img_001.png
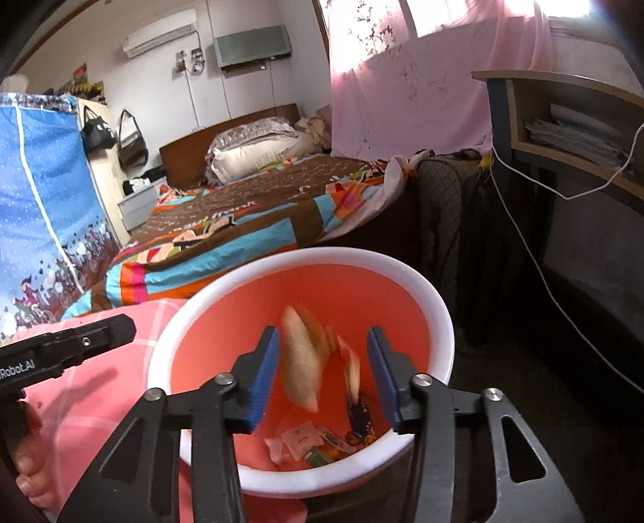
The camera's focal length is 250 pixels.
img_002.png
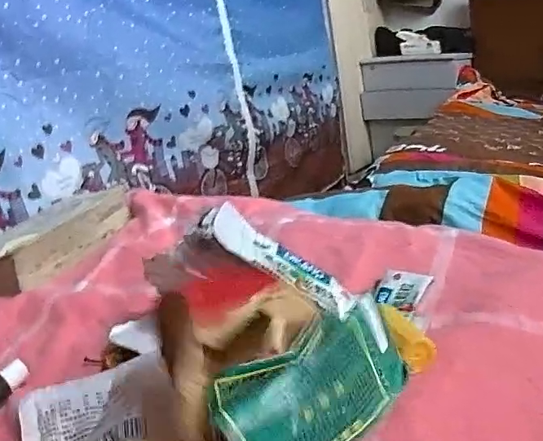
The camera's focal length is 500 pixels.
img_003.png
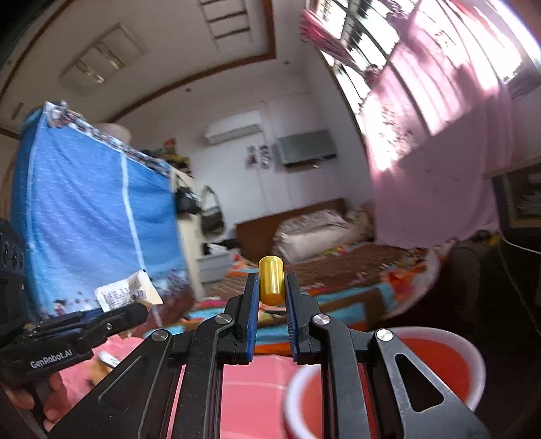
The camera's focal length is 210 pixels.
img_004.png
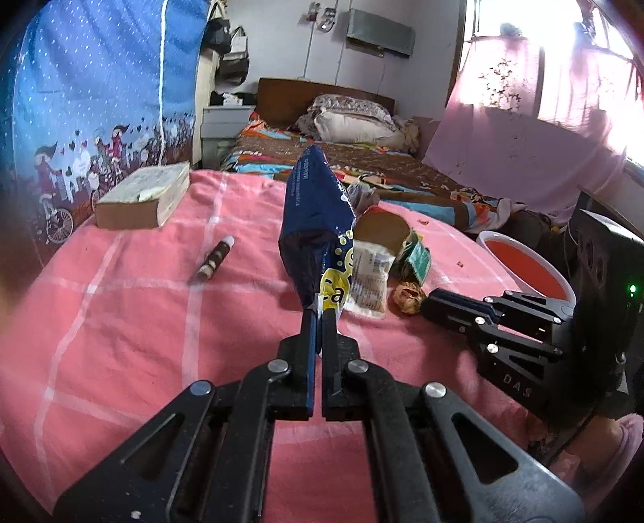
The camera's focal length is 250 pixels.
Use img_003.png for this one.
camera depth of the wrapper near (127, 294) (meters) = 0.15
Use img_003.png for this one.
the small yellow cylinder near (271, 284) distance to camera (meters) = 0.11
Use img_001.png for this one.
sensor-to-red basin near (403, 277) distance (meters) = 0.24
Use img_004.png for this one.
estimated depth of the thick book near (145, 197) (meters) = 0.20
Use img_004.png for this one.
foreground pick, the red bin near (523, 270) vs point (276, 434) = point (276, 434)
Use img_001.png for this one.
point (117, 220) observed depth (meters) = 1.54
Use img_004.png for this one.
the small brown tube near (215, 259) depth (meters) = 0.18
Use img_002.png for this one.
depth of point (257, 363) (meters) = 0.13
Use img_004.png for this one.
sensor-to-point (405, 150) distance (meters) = 2.00
